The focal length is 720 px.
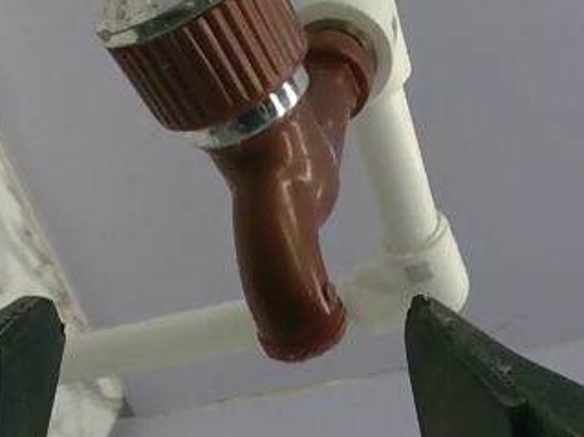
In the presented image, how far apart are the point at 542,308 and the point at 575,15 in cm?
27.7

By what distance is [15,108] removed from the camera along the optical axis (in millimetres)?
664

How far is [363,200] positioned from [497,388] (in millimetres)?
580

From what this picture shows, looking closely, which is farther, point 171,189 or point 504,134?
point 171,189

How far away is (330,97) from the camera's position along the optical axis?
0.188 meters

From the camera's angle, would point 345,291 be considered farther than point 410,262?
Yes

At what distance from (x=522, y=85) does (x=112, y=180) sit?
1.250 feet

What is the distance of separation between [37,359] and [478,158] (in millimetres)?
556

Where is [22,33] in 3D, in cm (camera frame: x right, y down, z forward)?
(-24.1, -16.6, 63.1)

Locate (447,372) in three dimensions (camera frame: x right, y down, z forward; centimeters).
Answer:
(2.5, 2.4, 11.5)

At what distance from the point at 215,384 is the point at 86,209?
24.4 centimetres

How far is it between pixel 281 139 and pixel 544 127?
1.709 feet

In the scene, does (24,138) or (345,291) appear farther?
(24,138)

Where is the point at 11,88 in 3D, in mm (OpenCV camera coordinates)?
(-261, -121, 655)

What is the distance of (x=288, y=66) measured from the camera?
0.142 metres

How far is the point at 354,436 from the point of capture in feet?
2.275

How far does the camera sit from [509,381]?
3.82 inches

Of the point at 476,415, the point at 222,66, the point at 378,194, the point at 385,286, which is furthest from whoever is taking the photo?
the point at 385,286

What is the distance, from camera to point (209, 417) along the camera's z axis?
2.563 feet

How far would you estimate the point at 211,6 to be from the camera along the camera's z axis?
0.129 meters

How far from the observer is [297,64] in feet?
0.475

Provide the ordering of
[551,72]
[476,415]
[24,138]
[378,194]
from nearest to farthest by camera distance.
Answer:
[476,415], [378,194], [551,72], [24,138]

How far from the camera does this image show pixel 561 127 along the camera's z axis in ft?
2.026
